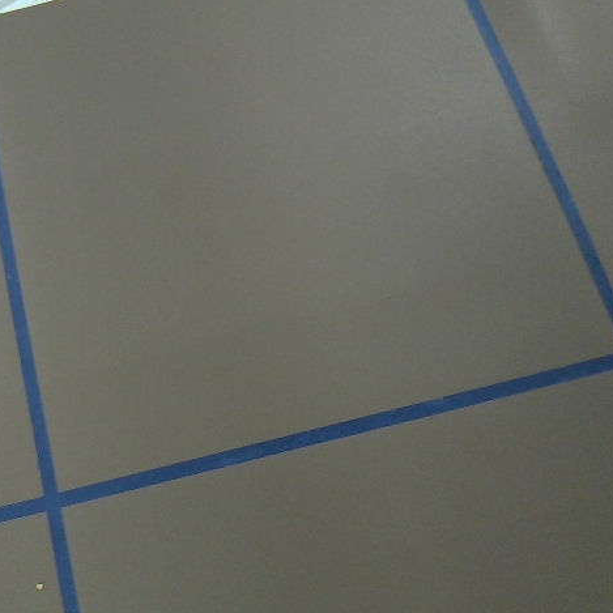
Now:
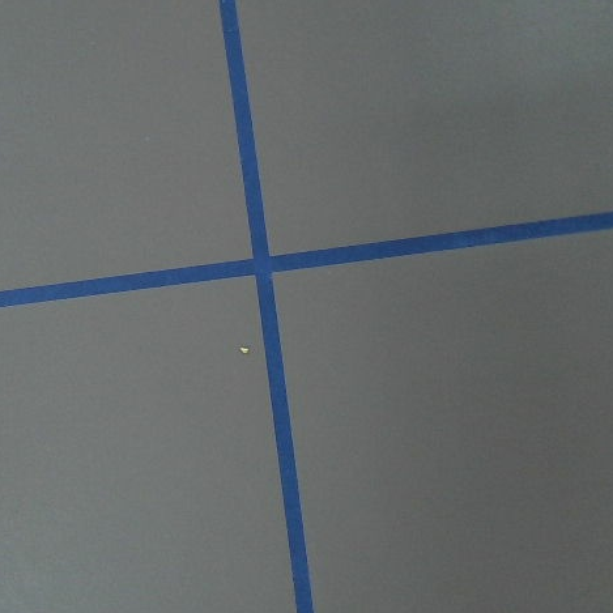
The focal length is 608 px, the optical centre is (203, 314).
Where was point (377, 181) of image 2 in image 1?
[147, 413]
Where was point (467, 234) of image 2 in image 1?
[230, 453]
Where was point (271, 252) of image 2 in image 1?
[59, 489]
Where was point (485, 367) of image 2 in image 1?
[262, 580]
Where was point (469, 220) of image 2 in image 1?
[231, 440]
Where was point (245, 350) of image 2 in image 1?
[40, 587]
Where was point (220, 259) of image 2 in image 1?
[13, 500]
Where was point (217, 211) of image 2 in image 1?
[9, 455]
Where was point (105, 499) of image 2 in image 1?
out of view
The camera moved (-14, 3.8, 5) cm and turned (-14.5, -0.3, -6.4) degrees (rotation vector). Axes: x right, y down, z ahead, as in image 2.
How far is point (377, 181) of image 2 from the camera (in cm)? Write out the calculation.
Same point in image 1: (147, 413)
Lens distortion: small
With the camera's turn undone = (147, 413) rotated by (14.5, 0.3, 6.4) degrees = (149, 252)
Disparity in x = 149 − 377 = -228 px
Pixels from centre = 149 − 203 = -54 px
Depth = (focal length × move right − pixels from centre × move ahead) ÷ disparity = (608 × (-14) − (-54) × 5) ÷ (-228) = (-8512 − (-270)) ÷ (-228) = -8242 ÷ (-228) = 36.1 cm
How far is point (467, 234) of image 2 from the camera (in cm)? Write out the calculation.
Same point in image 1: (230, 453)
Lens distortion: small
With the camera's turn undone = (230, 453) rotated by (14.5, 0.3, 6.4) degrees = (226, 299)
Disparity in x = 226 − 467 = -241 px
Pixels from centre = 226 − 203 = 23 px
Depth = (focal length × move right − pixels from centre × move ahead) ÷ disparity = (608 × (-14) − 23 × 5) ÷ (-241) = (-8512 − 115) ÷ (-241) = -8627 ÷ (-241) = 35.8 cm
